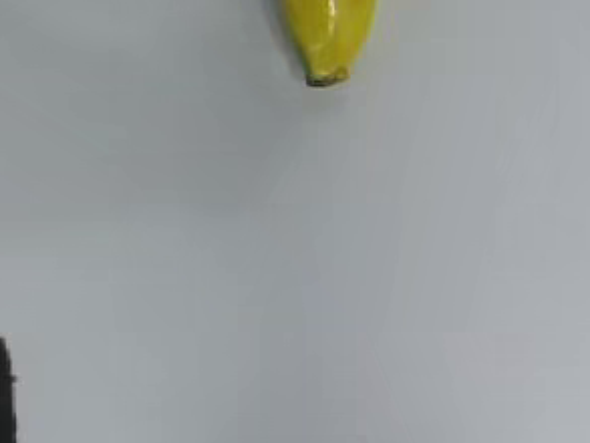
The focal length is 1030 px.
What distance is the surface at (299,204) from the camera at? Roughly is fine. 35 centimetres
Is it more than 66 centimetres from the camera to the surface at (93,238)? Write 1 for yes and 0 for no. 0
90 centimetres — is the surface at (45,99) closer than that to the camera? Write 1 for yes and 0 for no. 1
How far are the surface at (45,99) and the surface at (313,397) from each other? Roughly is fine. 14 centimetres
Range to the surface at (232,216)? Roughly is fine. 36 centimetres
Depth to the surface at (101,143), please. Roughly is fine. 36 centimetres
